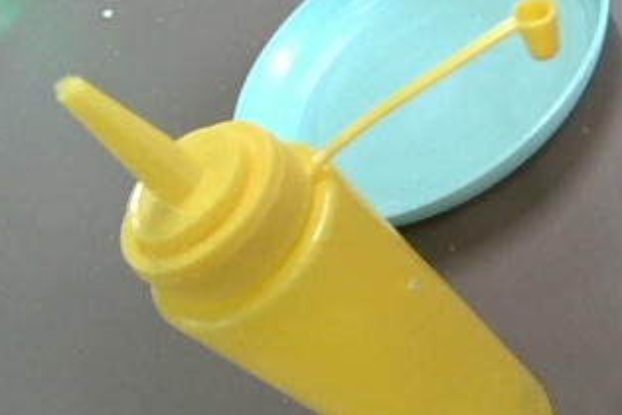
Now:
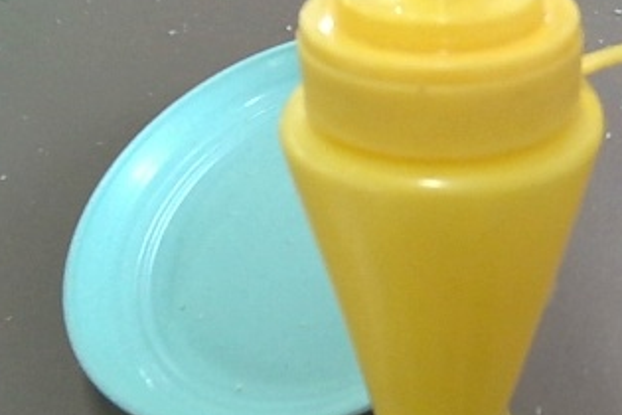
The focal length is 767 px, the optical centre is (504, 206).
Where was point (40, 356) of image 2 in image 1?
hidden
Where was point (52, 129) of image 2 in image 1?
[181, 91]
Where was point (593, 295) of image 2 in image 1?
out of view
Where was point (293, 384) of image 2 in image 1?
[438, 184]
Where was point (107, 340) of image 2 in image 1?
hidden
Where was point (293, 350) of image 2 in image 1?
[431, 165]
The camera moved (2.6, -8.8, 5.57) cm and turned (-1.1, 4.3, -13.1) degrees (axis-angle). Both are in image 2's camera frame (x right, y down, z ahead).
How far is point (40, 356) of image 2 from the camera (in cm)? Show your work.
Same point in image 1: hidden, so can't triangulate
Estimated depth ≈ 31.4 cm
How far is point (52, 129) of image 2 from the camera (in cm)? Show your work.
Same point in image 1: (181, 91)
Lens distortion: small
Corrected for the turn = (181, 91) rotated by (1.1, -4.3, 13.1) degrees = (148, -8)
Parallax in y = -8 - 129 = -137 px
Pixels from centre = -8 - 206 = -214 px
Depth = (focal length × move down - pixels from centre × move ahead) / parallax = (767 × (-8.8) - (-214) × 5.57) / (-137) = (-6749.6 - (-1191.98)) / (-137) = -5557.62 / (-137) = 40.6 cm
